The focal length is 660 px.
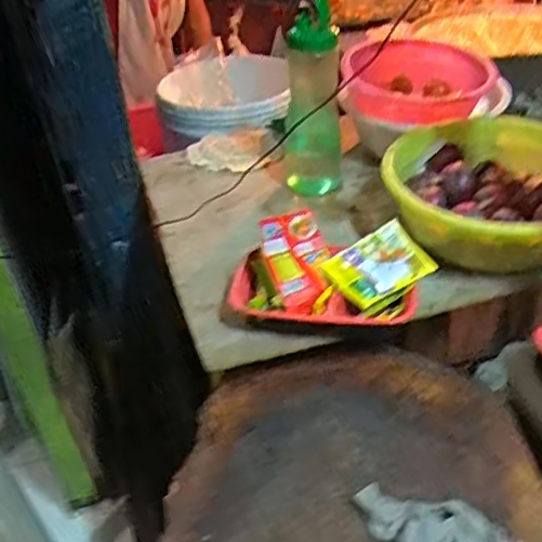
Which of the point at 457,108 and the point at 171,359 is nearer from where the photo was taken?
the point at 457,108

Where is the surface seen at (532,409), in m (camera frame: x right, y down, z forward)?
(0.291, 0.154, 0.721)

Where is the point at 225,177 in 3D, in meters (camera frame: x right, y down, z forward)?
(-0.077, -0.159, 1.138)

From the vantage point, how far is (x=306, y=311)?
768mm

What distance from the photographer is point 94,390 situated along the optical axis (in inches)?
55.24

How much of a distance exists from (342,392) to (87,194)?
0.542 meters

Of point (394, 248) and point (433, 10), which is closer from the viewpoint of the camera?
point (394, 248)

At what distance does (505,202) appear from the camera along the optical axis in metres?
0.811

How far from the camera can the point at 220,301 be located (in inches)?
32.67

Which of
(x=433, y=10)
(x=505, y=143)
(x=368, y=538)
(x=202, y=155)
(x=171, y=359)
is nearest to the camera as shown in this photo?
(x=368, y=538)

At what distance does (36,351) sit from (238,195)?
1.865ft

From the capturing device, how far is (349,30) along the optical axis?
6.445 ft

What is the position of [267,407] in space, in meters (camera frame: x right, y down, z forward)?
(-0.004, 0.157, 0.756)

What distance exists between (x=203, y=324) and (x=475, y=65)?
663 mm

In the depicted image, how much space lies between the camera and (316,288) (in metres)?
0.783

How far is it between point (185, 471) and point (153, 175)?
555 mm

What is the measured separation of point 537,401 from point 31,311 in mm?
912

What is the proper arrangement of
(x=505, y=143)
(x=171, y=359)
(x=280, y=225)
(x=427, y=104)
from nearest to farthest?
(x=280, y=225), (x=505, y=143), (x=427, y=104), (x=171, y=359)

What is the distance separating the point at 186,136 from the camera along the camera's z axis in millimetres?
1293

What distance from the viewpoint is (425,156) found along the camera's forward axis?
37.15 inches

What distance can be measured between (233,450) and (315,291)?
8.11 inches

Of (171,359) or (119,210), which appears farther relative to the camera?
(171,359)

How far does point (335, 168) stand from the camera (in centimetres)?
105.3
